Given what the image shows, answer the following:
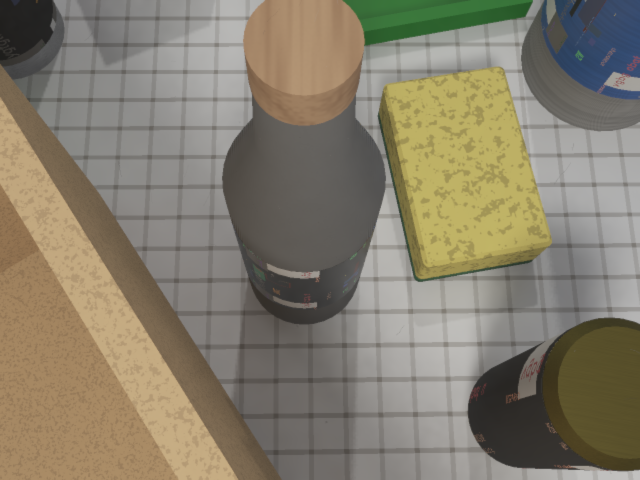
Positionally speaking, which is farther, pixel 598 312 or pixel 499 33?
pixel 499 33

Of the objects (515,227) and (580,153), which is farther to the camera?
(580,153)

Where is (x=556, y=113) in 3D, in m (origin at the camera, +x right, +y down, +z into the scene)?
(0.136, -0.073, 0.433)

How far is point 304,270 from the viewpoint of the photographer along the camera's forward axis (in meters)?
0.285

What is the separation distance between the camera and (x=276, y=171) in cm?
23.2

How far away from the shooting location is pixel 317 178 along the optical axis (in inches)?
9.16

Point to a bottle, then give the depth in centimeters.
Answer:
(304, 161), 22.0 centimeters

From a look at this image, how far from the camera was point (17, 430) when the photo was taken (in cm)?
37.7

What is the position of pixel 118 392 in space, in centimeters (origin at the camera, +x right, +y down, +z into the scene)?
(-10.3, 7.8, 38.3)

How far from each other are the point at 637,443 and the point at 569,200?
0.193 metres

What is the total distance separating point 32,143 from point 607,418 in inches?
7.98

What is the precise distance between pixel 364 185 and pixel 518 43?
243 millimetres

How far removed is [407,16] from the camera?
434 mm

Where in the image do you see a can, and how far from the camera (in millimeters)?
(565, 401), 257 millimeters

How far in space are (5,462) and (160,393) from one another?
0.246 metres

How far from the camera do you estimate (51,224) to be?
0.182m

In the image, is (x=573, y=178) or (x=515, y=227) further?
(x=573, y=178)

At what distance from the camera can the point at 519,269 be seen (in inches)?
16.11

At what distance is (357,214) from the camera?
0.849ft
